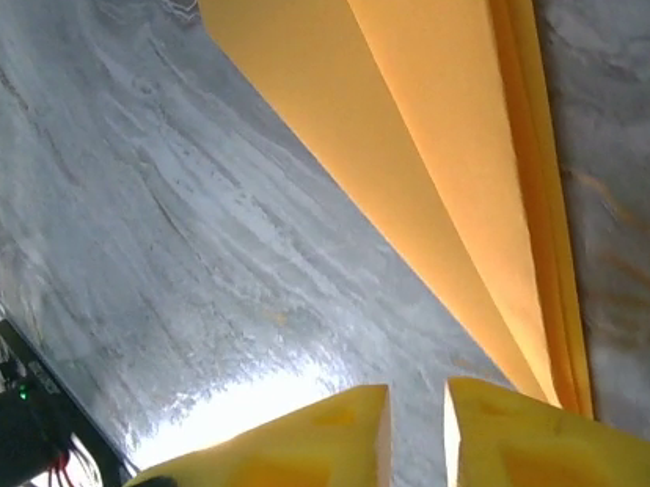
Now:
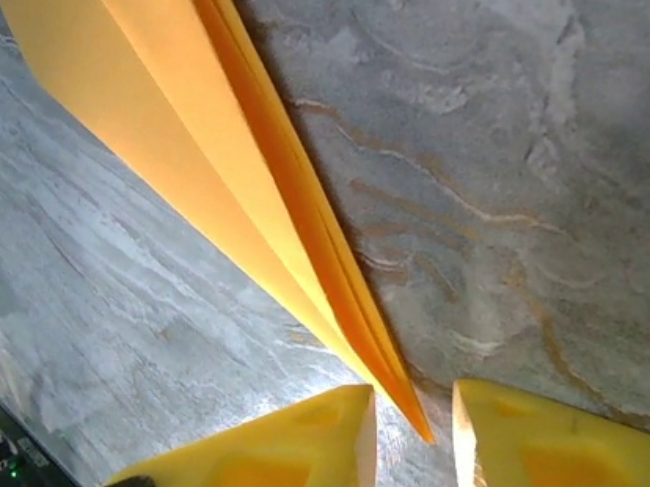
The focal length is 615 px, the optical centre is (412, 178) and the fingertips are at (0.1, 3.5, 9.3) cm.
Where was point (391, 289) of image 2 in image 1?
[607, 352]
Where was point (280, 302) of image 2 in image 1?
[464, 329]
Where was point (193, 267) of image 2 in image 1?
[348, 271]
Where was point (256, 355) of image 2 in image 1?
[398, 366]
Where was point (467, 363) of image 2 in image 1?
out of view
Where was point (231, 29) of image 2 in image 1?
[527, 80]
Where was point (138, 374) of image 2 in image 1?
[225, 344]
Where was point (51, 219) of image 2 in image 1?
[163, 180]
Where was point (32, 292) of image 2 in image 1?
[105, 237]
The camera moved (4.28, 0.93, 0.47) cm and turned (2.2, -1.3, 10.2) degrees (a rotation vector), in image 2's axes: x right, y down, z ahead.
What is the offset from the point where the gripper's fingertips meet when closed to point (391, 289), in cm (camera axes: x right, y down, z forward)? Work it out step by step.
Same point in image 1: (607, 352)
Lens distortion: small
With the camera's turn undone = (607, 352) rotated by (-2.2, 1.3, -10.2) degrees = (655, 340)
Parallax in x = 655 − 391 = 264 px
Pixels from centre = 655 − 412 = 243 px
Depth = (focal length × move right − pixels from centre × move ahead) / parallax = (615 × 4.28 − 243 × 0.47) / 264 = (2632.2 − 114.21) / 264 = 2517.99 / 264 = 9.5 cm
Right of the camera = (x − centre x) × depth / focal length = (391 − 412) × 9.5 / 615 = -0.3 cm
Down from the camera = (y − centre y) × depth / focal length = (289 − 178) × 9.5 / 615 = 1.7 cm
Offset = (right, down, depth) − fingertips = (-0.3, 1.7, 9.5) − (0.1, 3.5, 9.3) = (-0.4, -1.8, 0.2) cm
Is that point where the fingertips would close? maybe
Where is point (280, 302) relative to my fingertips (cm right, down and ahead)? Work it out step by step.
Same point in image 1: (464, 329)
Lens distortion: small
With the camera's turn undone = (464, 329) rotated by (-2.2, 1.3, -10.2) degrees = (507, 342)
Parallax in x = 507 − 280 = 227 px
Pixels from centre = 507 − 412 = 95 px
Depth = (focal length × move right − pixels from centre × move ahead) / parallax = (615 × 4.28 − 95 × 0.47) / 227 = (2632.2 − 44.65) / 227 = 2587.55 / 227 = 11.4 cm
Right of the camera = (x − centre x) × depth / focal length = (280 − 412) × 11.4 / 615 = -2.4 cm
Down from the camera = (y − centre y) × depth / focal length = (302 − 178) × 11.4 / 615 = 2.3 cm
Offset = (right, down, depth) − fingertips = (-2.4, 2.3, 11.4) − (0.1, 3.5, 9.3) = (-2.5, -1.2, 2.1) cm
Is that point where the fingertips would close? no
